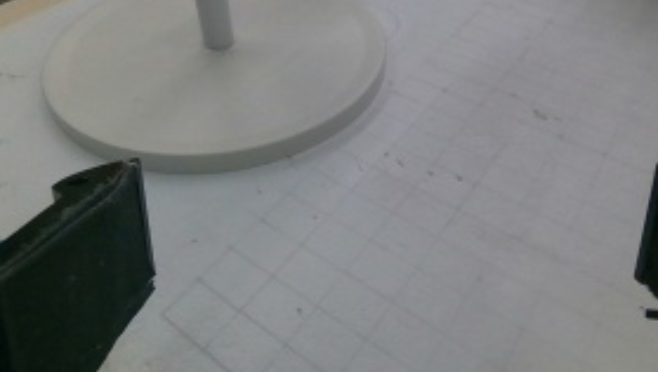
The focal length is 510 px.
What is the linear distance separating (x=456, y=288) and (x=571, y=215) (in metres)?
0.07

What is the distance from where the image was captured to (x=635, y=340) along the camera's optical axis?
0.20 metres

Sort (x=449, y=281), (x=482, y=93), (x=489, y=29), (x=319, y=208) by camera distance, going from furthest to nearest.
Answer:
(x=489, y=29)
(x=482, y=93)
(x=319, y=208)
(x=449, y=281)

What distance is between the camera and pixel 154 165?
262 mm

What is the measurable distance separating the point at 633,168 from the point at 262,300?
20.0 cm

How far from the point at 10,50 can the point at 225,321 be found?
262mm

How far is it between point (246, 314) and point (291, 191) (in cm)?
6.7

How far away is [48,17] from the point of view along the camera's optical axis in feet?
1.22

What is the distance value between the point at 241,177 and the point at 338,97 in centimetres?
7.2

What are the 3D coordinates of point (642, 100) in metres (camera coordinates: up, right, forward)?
(0.052, 0.190, 0.301)

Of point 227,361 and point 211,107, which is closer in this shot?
point 227,361

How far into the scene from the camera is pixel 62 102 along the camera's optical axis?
287 millimetres

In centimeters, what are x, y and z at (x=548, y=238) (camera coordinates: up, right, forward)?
(-2.4, 10.0, 23.3)

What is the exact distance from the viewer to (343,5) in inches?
14.09

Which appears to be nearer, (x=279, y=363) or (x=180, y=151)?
(x=279, y=363)

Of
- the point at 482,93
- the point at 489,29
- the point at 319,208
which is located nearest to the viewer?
the point at 319,208

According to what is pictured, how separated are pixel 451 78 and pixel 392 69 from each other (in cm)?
3.8

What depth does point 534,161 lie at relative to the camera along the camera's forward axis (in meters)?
0.27

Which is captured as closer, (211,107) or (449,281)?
(449,281)

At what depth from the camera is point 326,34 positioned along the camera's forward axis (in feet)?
1.09

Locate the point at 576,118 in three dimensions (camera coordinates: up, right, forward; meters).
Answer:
(0.039, 0.143, 0.290)

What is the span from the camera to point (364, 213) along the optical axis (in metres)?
0.24

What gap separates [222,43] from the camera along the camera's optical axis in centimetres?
31.7
